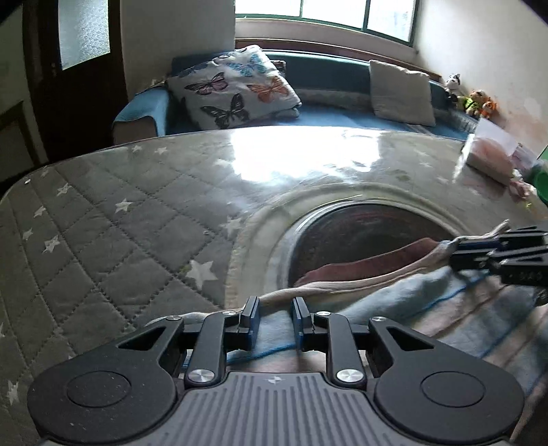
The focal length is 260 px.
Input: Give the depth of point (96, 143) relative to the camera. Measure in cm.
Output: Roughly 157.8 centimetres.
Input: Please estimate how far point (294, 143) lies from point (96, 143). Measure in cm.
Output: Around 202.3 centimetres, point to point.
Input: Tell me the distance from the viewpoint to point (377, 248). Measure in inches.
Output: 9.3 inches, roughly.
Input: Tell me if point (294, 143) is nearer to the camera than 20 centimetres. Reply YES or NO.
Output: NO
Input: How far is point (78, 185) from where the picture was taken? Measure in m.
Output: Somewhere near 0.281 metres.
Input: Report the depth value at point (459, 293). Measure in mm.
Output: I'd estimate 196 millimetres.
